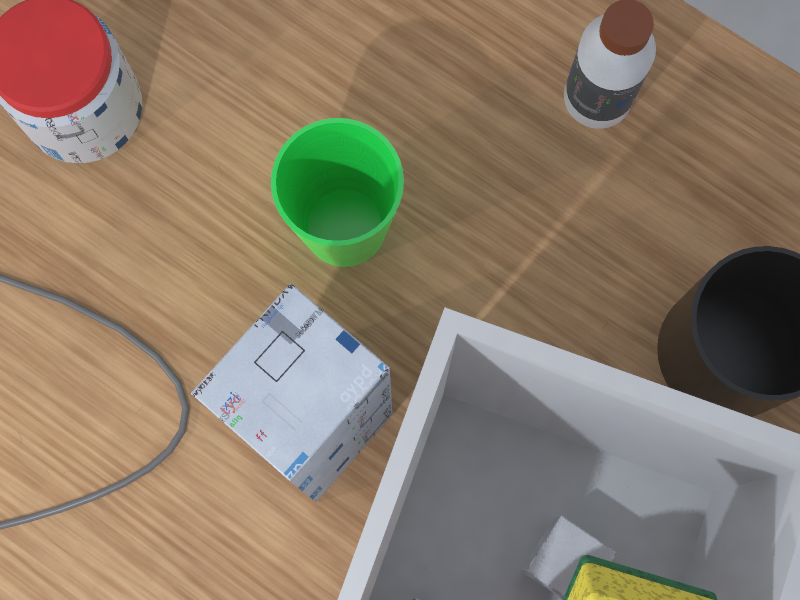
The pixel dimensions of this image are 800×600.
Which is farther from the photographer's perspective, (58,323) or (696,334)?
(58,323)

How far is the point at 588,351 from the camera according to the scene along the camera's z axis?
2.764ft

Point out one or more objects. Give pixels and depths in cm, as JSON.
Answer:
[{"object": "bottle", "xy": [610, 65], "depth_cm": 78.2}, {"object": "box", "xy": [300, 392], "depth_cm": 63.8}]

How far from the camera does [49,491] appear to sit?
0.825 m

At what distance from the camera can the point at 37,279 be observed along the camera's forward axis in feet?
2.798

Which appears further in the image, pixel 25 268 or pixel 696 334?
pixel 25 268

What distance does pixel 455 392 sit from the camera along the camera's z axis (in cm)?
80.7

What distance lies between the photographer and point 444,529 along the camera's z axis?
81.6cm

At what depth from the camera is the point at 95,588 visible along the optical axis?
2.665 ft

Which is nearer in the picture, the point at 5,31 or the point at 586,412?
the point at 586,412

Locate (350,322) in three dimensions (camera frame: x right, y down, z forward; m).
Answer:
(-0.032, 0.015, 0.847)

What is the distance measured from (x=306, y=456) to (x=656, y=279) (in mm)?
320

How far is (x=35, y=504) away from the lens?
2.700 feet

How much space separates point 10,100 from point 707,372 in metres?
0.440

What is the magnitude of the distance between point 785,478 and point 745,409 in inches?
4.76

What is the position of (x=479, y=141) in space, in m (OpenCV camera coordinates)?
(0.053, -0.106, 0.872)

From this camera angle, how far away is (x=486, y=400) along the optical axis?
793 mm

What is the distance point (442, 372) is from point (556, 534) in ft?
0.671
